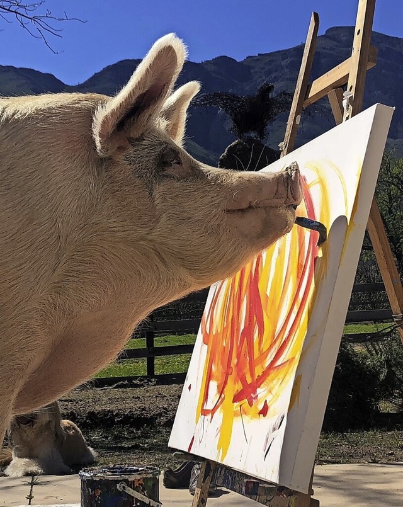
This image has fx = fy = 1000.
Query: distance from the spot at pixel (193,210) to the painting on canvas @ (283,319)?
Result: approximately 2 ft
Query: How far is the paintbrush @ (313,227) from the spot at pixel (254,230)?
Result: approximately 1 ft
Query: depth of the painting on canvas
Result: approximately 8 ft
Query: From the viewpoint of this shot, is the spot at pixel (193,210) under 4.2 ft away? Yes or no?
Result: no
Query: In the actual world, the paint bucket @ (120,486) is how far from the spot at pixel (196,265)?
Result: approximately 2 ft
